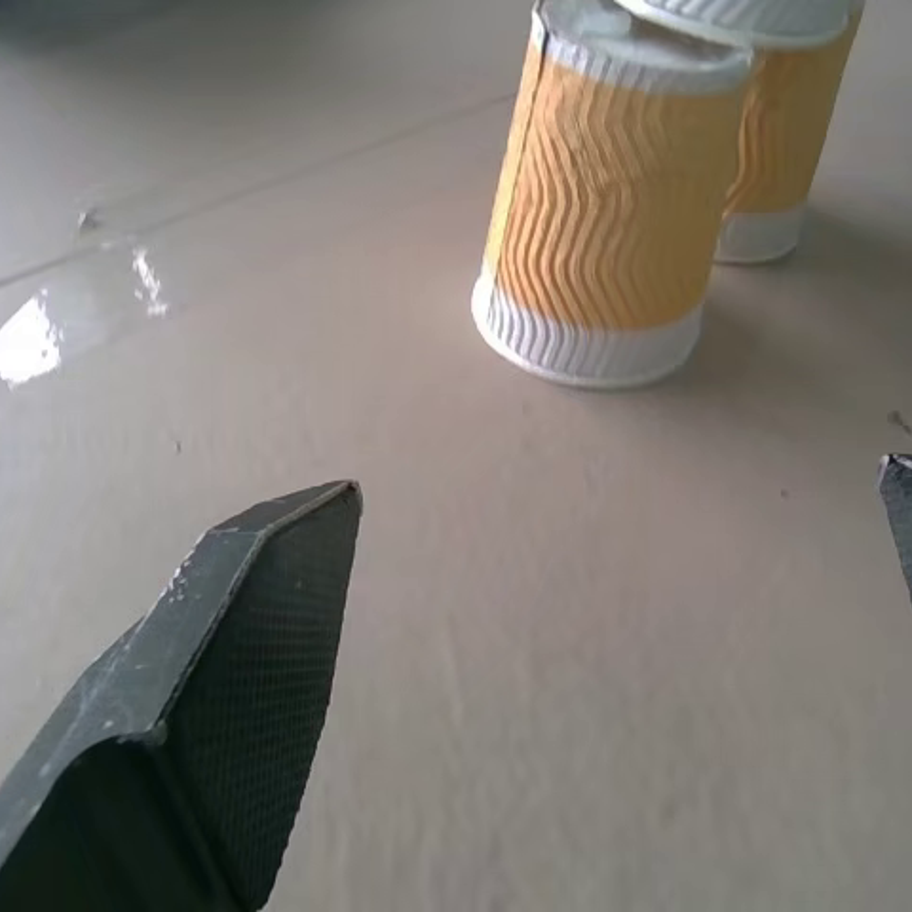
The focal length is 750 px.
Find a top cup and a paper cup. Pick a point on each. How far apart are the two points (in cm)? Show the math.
Top cup: at (783, 29), depth ≈ 19.8 cm
Paper cup: at (618, 166), depth ≈ 17.5 cm
Gap across the image ≈ 6.5 cm
Depth gap = 19.8 - 17.5 = 2.3 cm
Straight-line distance = √(gap across the image² + depth gap²) = √(6.5² + 2.3²) = 6.9 cm
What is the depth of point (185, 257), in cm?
22.7
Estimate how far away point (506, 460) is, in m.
0.192
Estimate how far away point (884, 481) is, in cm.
10.3
